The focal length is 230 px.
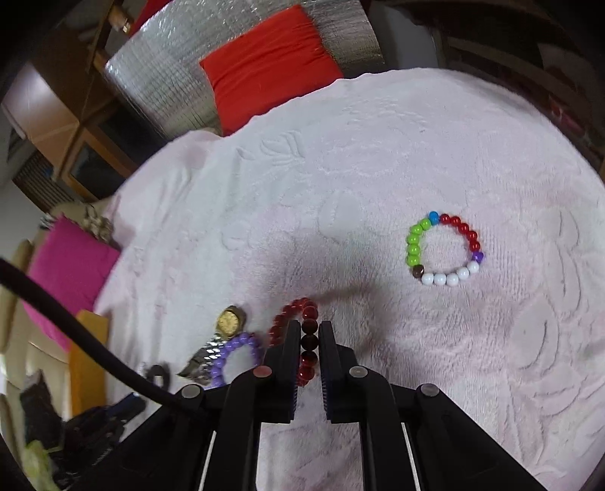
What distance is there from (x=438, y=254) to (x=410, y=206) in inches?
2.02

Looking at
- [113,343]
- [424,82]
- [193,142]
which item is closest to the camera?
[424,82]

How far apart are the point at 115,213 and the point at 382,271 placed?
789 mm

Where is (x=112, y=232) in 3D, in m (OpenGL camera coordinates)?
(-0.640, 0.110, -0.562)

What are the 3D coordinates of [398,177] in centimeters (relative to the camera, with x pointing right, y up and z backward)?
(8.9, 8.4, -19.9)

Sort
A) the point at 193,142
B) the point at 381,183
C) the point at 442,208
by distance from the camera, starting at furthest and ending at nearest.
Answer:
the point at 193,142
the point at 381,183
the point at 442,208

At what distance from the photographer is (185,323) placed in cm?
22.6

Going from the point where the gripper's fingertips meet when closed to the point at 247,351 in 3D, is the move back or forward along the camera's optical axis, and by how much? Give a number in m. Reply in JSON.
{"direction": "forward", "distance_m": 0.048}

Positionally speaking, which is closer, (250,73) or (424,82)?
(424,82)

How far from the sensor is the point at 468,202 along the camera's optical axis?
0.515 ft

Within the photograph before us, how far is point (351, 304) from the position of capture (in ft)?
0.53

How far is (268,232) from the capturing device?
229mm

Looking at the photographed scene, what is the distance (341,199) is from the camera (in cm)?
21.2

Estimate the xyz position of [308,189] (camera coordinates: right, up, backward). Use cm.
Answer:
(0.2, 8.0, -23.6)

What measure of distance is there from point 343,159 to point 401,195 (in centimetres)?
8.8

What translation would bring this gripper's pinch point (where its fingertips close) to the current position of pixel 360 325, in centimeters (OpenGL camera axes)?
(3.6, -0.5, -2.3)

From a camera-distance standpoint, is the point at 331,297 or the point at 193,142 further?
the point at 193,142

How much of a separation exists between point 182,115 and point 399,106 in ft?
3.01

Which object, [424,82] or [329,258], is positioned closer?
[329,258]

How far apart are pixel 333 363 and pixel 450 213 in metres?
0.16

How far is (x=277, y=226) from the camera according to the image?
0.748ft

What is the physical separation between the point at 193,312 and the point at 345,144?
0.27 metres

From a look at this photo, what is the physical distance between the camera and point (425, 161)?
0.20 m

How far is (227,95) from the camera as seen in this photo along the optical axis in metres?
0.55

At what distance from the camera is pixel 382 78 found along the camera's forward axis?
345 millimetres

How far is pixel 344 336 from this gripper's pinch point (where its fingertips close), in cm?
3.6

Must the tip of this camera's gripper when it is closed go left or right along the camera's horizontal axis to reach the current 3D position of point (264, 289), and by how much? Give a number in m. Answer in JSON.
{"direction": "left", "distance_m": 0.037}
